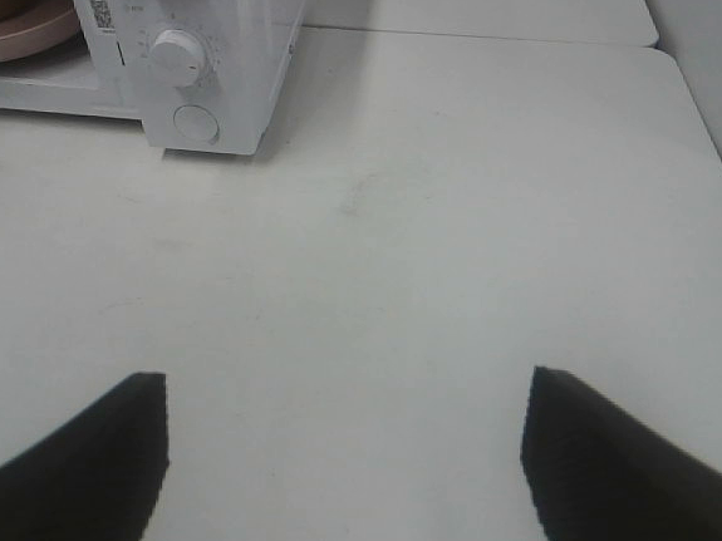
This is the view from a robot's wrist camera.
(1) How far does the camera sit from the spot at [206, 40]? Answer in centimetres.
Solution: 44.6
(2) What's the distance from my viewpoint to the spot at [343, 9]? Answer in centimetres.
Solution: 72.2
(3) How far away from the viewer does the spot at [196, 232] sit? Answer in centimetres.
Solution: 48.8
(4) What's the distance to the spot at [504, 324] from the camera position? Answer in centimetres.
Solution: 43.7
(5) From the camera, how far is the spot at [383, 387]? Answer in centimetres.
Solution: 40.3
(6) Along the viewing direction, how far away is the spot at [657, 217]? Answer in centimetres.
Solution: 51.0
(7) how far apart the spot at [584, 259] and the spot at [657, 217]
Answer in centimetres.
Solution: 8.3
